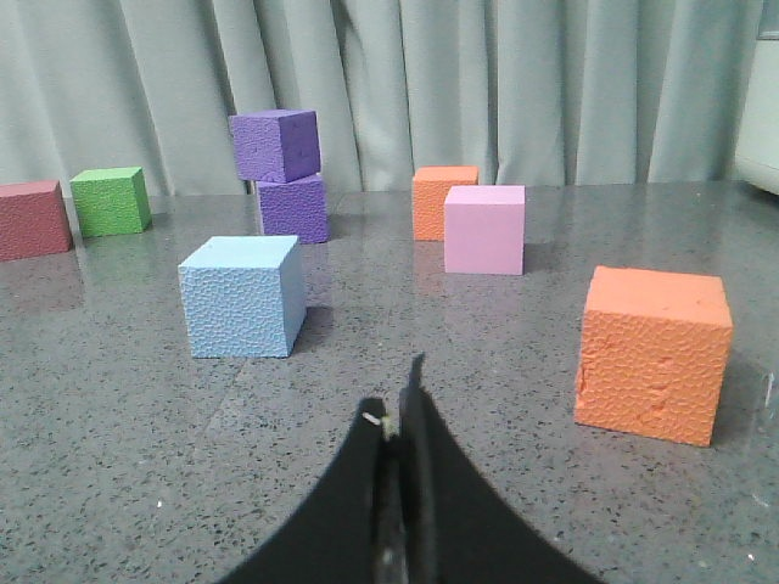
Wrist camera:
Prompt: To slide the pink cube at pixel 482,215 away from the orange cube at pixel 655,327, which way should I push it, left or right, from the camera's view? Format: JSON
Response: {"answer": "left"}

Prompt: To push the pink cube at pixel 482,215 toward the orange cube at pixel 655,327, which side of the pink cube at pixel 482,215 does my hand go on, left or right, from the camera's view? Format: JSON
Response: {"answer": "left"}

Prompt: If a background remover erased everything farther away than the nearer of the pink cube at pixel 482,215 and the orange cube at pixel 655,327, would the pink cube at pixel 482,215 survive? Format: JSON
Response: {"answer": "no"}

